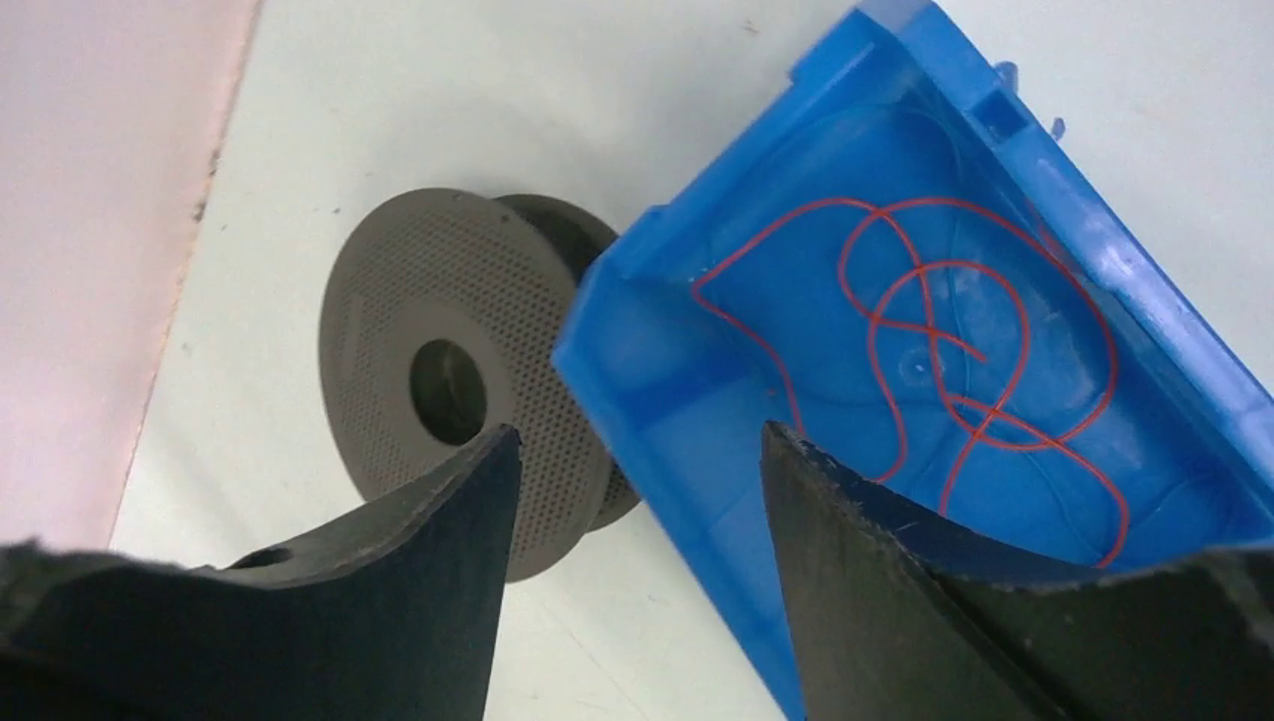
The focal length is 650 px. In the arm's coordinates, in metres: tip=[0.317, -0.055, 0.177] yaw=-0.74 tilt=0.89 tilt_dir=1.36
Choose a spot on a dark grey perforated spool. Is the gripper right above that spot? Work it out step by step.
Dark grey perforated spool: at (448, 274)
Spot straight below the gripper: (835, 354)
Gap right in the image ≈ -0.165 m
Gap up in the image ≈ 0.035 m
Image right, in the arm's axes = (cos(yaw), sin(yaw)) = (cos(-0.74), sin(-0.74)) = (0.738, -0.674)
Image up, in the arm's axes = (-sin(yaw), cos(yaw)) = (0.674, 0.738)
Move = gap right · image right + gap up · image up = -0.165 · (0.738, -0.674) + 0.035 · (0.674, 0.738) = (-0.098, 0.137) m
Goal = tip + move = (0.317, -0.055) + (-0.098, 0.137) = (0.219, 0.082) m
Length of the move = √((-0.098)² + 0.137²) = 0.168 m
Lined up (within 0.02 m)? 0.168 ≥ 0.02, so no
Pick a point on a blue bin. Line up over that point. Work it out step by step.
Blue bin: at (1023, 386)
Spot straight below the gripper: (835, 354)
Gap right in the image ≈ 0.073 m
Gap up in the image ≈ -0.008 m
Image right, in the arm's axes = (cos(yaw), sin(yaw)) = (cos(-0.74), sin(-0.74)) = (0.738, -0.674)
Image up, in the arm's axes = (-sin(yaw), cos(yaw)) = (0.674, 0.738)
Move = gap right · image right + gap up · image up = 0.073 · (0.738, -0.674) + (-0.008) · (0.674, 0.738) = (0.048, -0.055) m
Goal = tip + move = (0.317, -0.055) + (0.048, -0.055) = (0.365, -0.110) m
Length of the move = √(0.048² + (-0.055)²) = 0.073 m
Lined up to begin with (within 0.02 m)? 0.073 ≥ 0.02, so no
